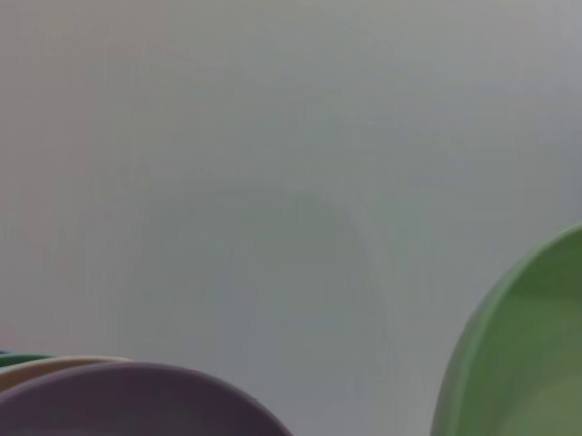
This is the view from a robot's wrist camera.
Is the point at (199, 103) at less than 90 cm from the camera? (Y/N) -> Y
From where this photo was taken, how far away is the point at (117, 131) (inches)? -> 17 in
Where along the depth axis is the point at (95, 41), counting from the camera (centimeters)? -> 42 cm
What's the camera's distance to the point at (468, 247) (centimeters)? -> 51 cm
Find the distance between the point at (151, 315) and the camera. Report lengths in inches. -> 16 in
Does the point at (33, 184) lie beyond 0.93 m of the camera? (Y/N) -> N
